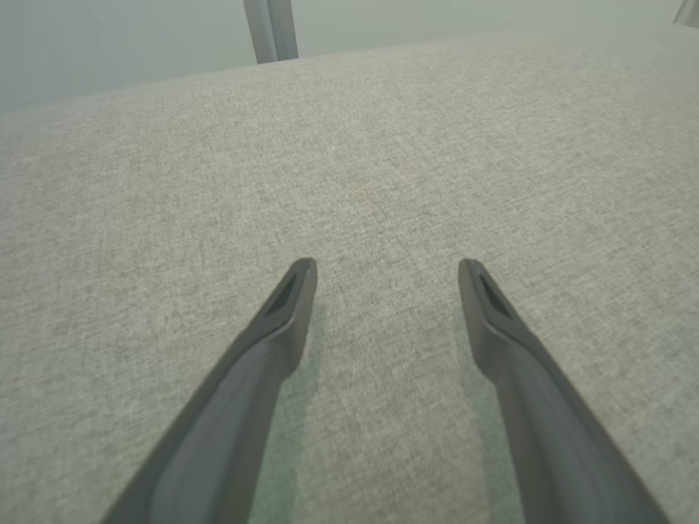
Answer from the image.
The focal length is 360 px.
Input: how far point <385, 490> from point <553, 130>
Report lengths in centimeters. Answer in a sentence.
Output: Point <385, 490> and point <553, 130> sit about 19.0 centimeters from each other.
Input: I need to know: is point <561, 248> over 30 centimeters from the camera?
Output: No
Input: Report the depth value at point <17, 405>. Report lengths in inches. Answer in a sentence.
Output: Relative to the camera, point <17, 405> sits at a depth of 4.0 inches.
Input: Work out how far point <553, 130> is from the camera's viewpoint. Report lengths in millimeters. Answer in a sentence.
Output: Point <553, 130> sits 182 millimeters from the camera.
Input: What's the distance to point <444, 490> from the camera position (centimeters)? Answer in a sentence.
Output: Point <444, 490> has a depth from the camera of 8.5 centimeters.
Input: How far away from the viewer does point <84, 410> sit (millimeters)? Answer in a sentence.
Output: The distance between the lens and point <84, 410> is 101 millimeters.
